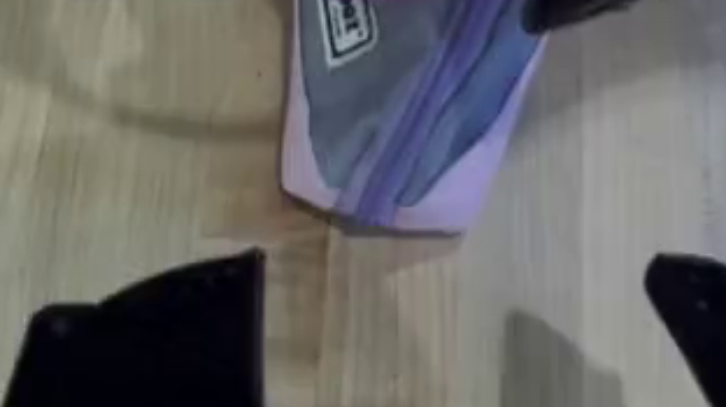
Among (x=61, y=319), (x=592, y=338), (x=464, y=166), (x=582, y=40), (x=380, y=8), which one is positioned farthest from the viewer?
(x=582, y=40)

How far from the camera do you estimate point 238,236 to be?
0.295 m

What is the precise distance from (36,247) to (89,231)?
0.019 m

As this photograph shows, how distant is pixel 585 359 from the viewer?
0.304 metres

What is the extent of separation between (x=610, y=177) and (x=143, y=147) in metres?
0.172

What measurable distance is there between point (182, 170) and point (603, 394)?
165mm

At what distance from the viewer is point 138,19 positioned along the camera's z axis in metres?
0.313

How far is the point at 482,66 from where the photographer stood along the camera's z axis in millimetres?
247

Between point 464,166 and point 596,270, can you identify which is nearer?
point 464,166

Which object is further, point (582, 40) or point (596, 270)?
point (582, 40)

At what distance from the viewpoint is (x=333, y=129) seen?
0.263m

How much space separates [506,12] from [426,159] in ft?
0.160

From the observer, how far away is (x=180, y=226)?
293 millimetres

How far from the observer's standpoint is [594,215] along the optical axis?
1.052 feet

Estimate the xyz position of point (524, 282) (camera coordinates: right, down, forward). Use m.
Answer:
(0.056, 0.028, 0.308)

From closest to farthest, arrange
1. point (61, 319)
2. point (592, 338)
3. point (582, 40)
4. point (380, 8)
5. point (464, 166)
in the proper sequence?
point (61, 319), point (380, 8), point (464, 166), point (592, 338), point (582, 40)

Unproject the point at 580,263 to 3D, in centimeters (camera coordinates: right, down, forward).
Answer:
(7.7, 2.2, 31.4)

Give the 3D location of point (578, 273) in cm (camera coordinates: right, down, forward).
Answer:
(7.6, 2.5, 31.3)

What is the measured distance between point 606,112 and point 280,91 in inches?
4.88

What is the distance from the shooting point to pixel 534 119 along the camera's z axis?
328 mm

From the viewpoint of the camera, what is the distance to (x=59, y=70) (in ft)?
0.989

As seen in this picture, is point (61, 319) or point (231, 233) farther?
point (231, 233)
